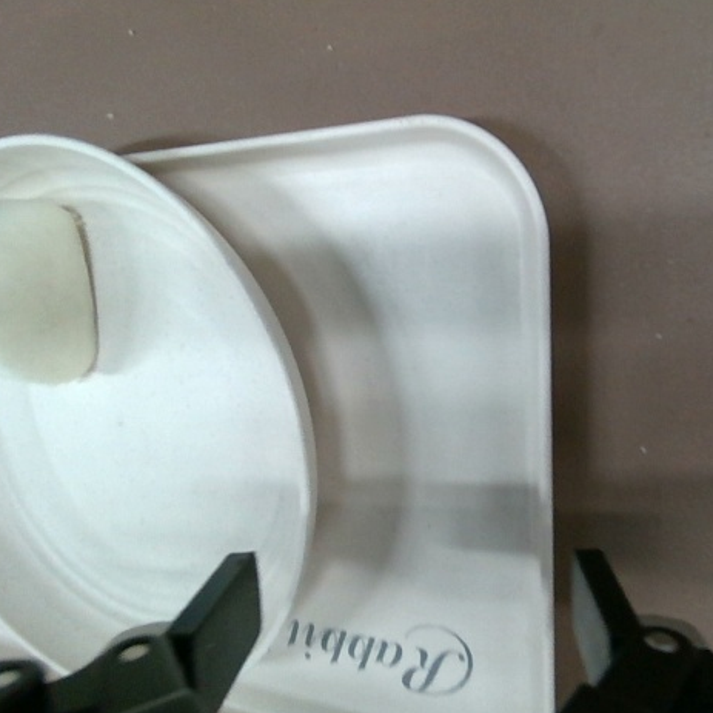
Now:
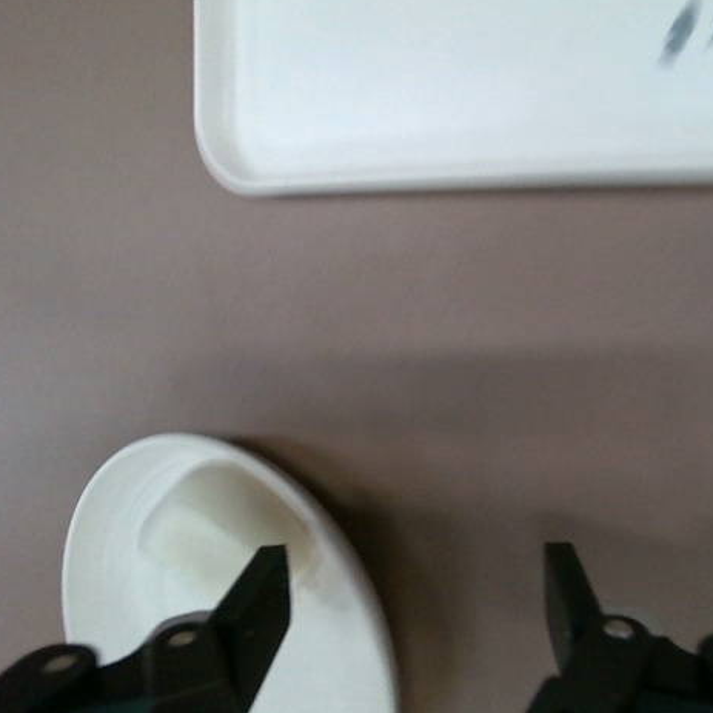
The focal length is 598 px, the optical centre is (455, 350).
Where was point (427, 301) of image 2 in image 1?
out of view
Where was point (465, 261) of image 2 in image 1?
out of view
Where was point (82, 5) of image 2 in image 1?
out of view
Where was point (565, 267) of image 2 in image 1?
out of view
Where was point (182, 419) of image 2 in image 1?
out of view
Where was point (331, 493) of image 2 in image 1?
out of view
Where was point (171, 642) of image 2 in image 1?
on the gripper
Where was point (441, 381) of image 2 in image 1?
out of view
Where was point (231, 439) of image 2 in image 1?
out of view
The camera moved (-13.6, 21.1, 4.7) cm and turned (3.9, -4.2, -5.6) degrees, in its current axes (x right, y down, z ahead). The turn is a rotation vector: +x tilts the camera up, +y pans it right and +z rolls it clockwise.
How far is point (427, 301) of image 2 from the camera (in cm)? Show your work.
Same point in image 1: out of view, so can't triangulate
Depth ≈ 22.5 cm
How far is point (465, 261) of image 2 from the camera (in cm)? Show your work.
Same point in image 1: out of view, so can't triangulate
Depth ≈ 21.6 cm
